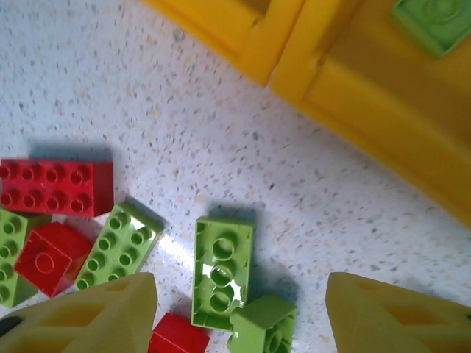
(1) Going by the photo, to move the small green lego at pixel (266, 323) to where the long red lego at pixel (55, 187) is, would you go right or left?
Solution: Left
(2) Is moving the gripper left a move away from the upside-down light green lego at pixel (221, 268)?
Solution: No
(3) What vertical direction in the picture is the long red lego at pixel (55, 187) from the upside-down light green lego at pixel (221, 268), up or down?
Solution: Up
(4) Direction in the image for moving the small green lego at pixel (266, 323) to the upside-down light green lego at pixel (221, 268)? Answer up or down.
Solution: Up
